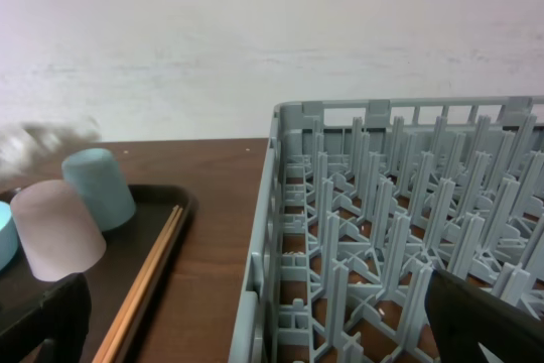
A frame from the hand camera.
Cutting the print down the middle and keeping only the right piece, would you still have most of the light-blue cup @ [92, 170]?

no

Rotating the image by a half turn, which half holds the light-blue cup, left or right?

right

